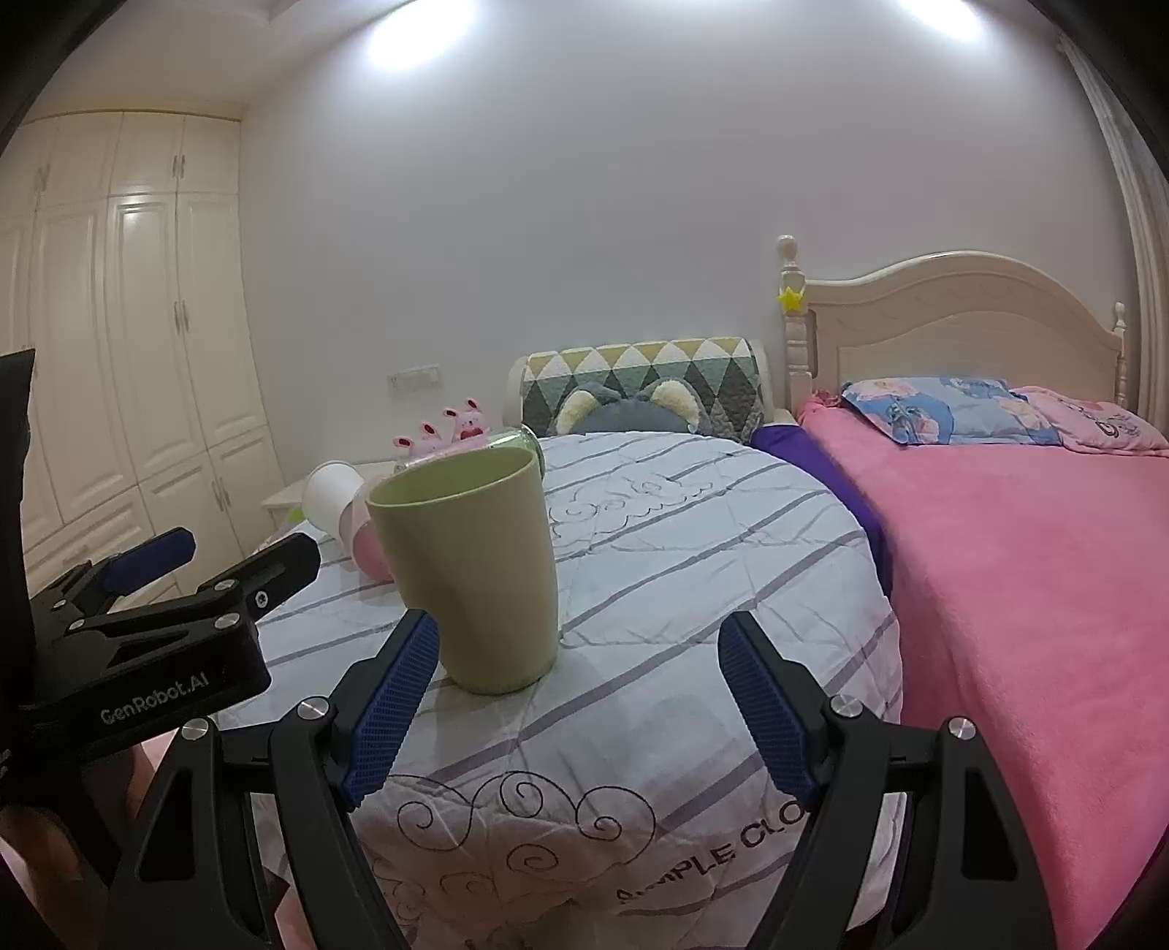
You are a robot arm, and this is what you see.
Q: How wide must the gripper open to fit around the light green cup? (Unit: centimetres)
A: 6.8
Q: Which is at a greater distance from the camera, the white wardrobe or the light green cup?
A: white wardrobe
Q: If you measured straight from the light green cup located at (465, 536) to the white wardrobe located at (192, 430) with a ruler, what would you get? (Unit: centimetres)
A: 201.8
